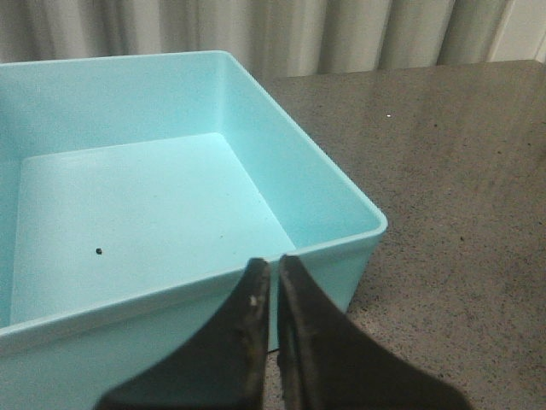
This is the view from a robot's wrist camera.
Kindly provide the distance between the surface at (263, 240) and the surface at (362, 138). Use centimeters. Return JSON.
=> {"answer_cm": 25.2}
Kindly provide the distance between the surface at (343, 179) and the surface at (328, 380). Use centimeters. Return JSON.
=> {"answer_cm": 23.3}
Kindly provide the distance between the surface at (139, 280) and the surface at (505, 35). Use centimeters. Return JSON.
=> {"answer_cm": 79.1}
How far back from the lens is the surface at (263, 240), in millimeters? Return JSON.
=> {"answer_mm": 370}
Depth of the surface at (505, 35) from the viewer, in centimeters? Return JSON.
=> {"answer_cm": 78.9}
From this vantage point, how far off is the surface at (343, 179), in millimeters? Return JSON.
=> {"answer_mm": 284}
